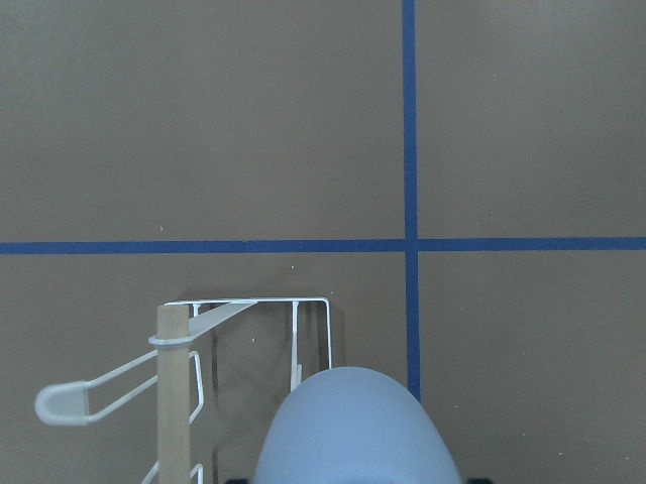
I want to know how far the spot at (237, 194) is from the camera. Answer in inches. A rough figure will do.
15 in

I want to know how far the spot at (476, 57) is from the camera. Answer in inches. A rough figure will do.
15 in

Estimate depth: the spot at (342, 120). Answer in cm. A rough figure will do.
38 cm

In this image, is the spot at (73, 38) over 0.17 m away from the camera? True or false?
true

